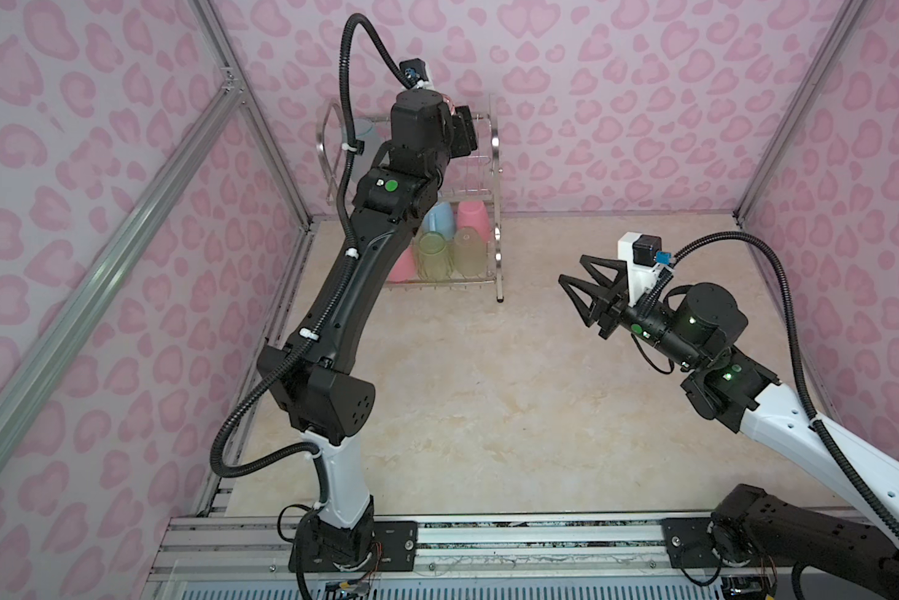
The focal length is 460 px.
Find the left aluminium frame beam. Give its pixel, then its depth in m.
(230, 93), 0.907 m
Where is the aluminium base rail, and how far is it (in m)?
(489, 551), 0.751 m
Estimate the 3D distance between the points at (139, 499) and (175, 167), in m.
0.531
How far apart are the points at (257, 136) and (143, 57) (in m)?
0.301
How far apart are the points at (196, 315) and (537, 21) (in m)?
0.851
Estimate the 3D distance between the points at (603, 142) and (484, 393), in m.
0.638
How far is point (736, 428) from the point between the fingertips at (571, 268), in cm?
28.6
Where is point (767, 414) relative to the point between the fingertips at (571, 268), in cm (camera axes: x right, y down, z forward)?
19.1, 15.6, -16.6
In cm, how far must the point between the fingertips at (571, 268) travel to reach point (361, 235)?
30.6
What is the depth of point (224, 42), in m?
0.878
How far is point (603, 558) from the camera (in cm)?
73.8
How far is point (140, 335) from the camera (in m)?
0.728
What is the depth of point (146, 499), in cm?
73.3
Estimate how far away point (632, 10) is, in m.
0.879
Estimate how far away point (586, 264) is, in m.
0.685
